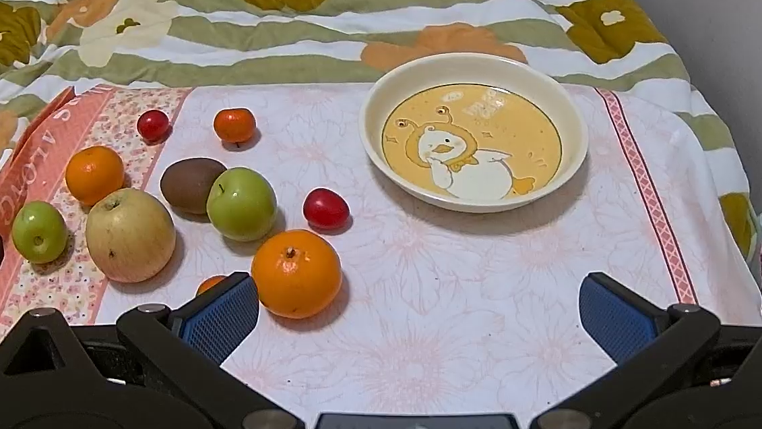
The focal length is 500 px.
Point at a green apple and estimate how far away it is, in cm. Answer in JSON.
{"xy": [240, 204], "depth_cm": 34.8}
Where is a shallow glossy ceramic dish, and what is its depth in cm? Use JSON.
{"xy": [469, 131], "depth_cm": 45.9}
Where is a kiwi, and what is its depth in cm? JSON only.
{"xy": [188, 179], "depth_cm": 37.8}
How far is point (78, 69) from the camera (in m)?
0.867
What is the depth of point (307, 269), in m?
0.311
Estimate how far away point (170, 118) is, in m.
0.483
